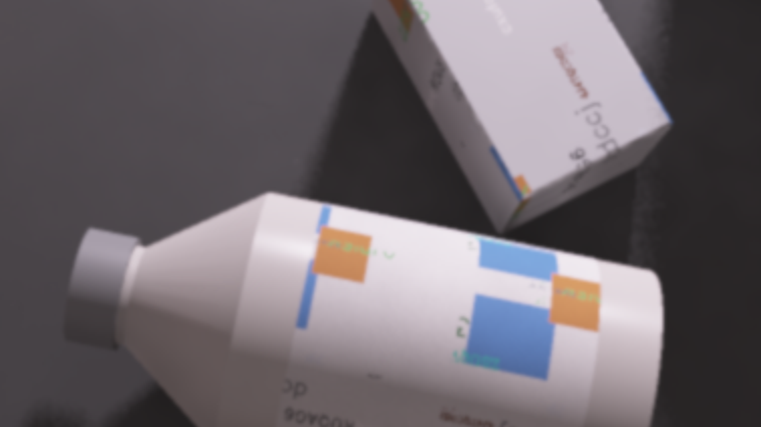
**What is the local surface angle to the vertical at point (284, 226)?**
53°

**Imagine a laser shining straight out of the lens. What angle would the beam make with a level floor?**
75°

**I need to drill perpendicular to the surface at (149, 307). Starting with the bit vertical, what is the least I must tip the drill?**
39°

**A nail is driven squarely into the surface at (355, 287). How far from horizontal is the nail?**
77°

